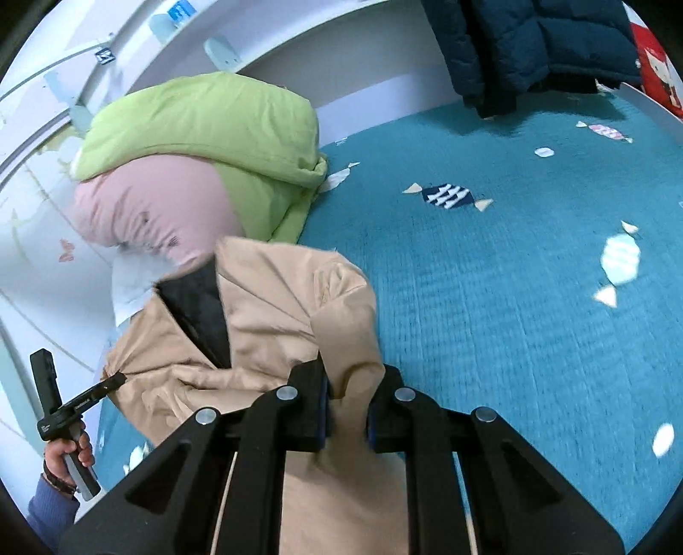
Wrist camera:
- distance from camera to the blue bed cover at (490, 278)?
- 31.0 centimetres or so.
- How far would I have to move to get from pixel (488, 134) to the blue bed cover at (490, 278) in a straight line?
- I'd say 42.2 centimetres.
- the depth at pixel (402, 181)?
- Maybe 52.0 centimetres.
- If I'm looking through this camera, how far away is pixel (430, 273)?
- 36.1 centimetres, roughly.
